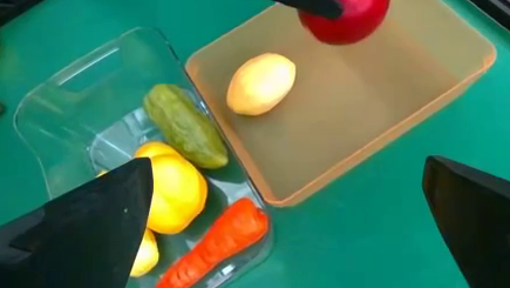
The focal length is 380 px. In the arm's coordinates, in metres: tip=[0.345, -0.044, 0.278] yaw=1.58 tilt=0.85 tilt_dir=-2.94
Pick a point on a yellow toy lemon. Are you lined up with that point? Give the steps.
Yellow toy lemon: pixel (260, 85)
Where the gripper would land if it went straight down: (335, 259)
Error right in the image: about -0.059 m
Error up in the image: about 0.166 m
Image right, in the arm's axes = (cos(yaw), sin(yaw)) = (cos(1.58), sin(1.58)) = (-0.009, 1.000)
Image up, in the arm's axes = (-sin(yaw), cos(yaw)) = (-1.000, -0.009)
Move = error right * image right + error up * image up = -0.059 * (-0.009, 1.000) + 0.166 * (-1.000, -0.009) = (-0.165, -0.060) m
New position = tip + move = (0.345, -0.044) + (-0.165, -0.060) = (0.180, -0.104) m
Length of the move = sqrt((-0.165)^2 + (-0.060)^2) = 0.176 m
Lined up (within 0.02 m)? 0.176 >= 0.02, so no
